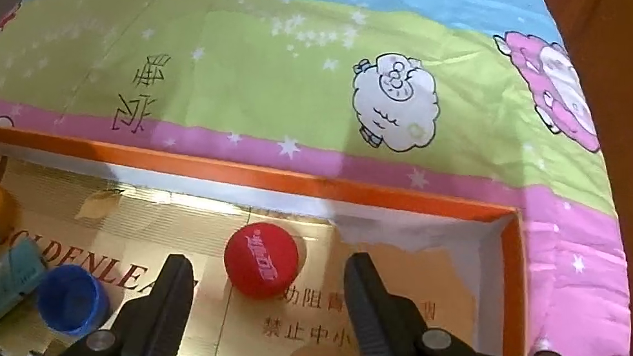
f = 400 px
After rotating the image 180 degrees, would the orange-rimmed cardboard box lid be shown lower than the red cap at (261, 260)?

yes

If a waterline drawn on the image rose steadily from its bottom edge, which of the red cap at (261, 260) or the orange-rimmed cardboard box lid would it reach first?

the red cap

